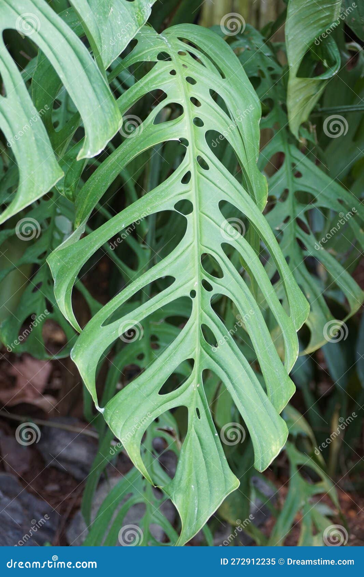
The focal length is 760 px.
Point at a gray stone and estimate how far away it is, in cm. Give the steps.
Location: (68, 449)
Opposite edges: (43, 427), (90, 469)
Span in pixels = sqrt((90 - 43)^2 + (469 - 427)^2) = 63 px
True span ≈ 11.8 cm
Distance from the camera = focal length * true span / span in pixels = 760 * 11.8 / 63 = 142.3 cm
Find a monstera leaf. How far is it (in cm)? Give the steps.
Location: (185, 271)
Opposite edges: (181, 25), (197, 530)
Span in pixels = sqrt((197 - 181)^2 + (530 - 25)^2) = 505 px
True span ≈ 45.9 cm
Distance from the camera = focal length * true span / span in pixels = 760 * 45.9 / 505 = 69.1 cm
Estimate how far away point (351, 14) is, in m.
0.88
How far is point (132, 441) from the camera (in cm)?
65.5
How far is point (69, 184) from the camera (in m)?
0.71
